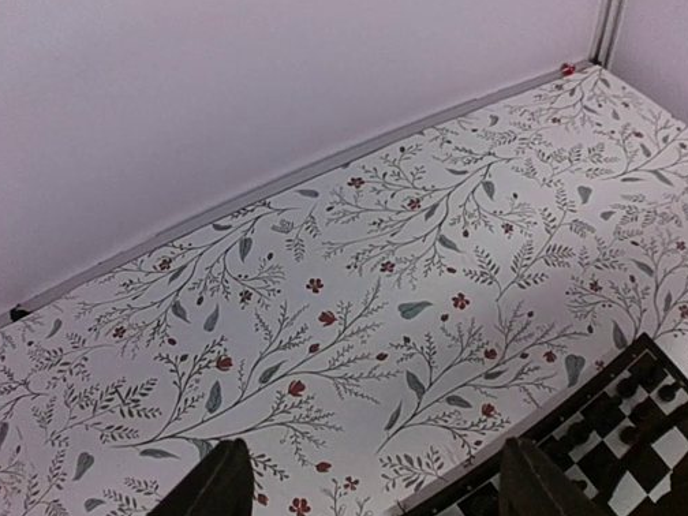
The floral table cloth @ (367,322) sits thirteen inches from the gripper's fingertips.
